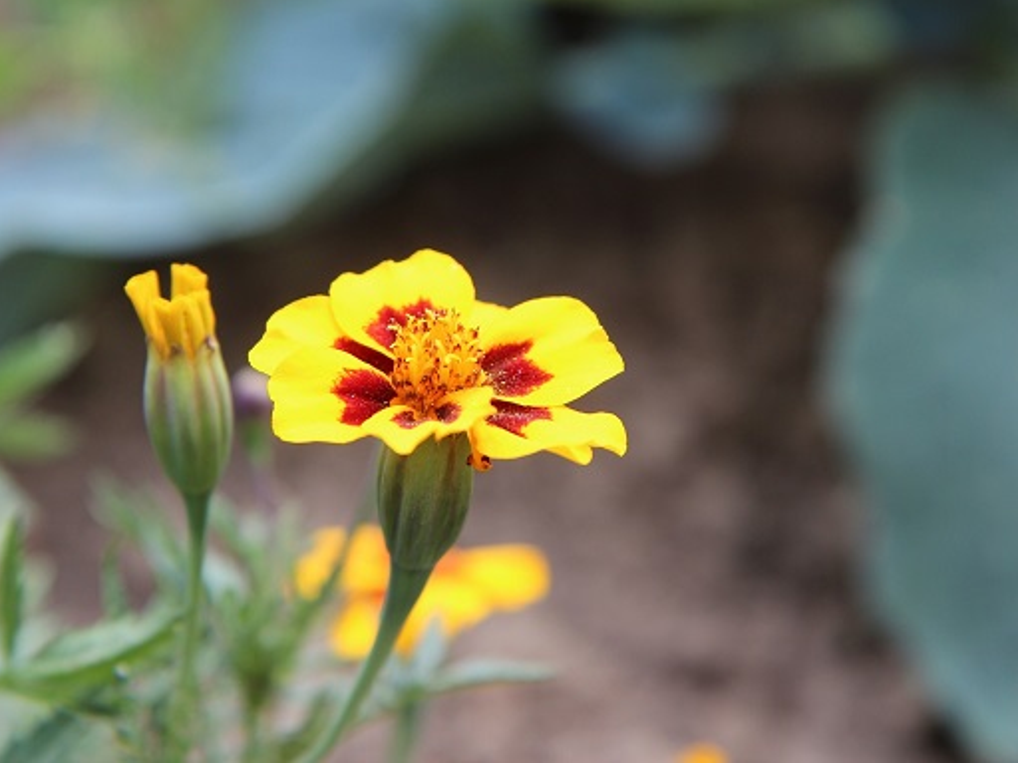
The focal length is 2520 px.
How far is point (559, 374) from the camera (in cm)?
26.5
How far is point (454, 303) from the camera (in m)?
0.28
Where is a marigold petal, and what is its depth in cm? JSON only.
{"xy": [553, 436], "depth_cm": 24.9}
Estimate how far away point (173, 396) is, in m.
0.27
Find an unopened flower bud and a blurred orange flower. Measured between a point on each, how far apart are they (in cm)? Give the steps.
Unopened flower bud: pixel (183, 380), depth ≈ 27.1 cm
Blurred orange flower: pixel (440, 599), depth ≈ 36.9 cm
Gap across the image ≈ 4.3 cm
Depth gap = 36.9 - 27.1 = 9.8 cm
Distance = sqrt(gap across the image^2 + depth gap^2) = sqrt(4.3^2 + 9.8^2) = 10.7 cm
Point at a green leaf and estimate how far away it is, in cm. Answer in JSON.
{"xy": [88, 656], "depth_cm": 28.1}
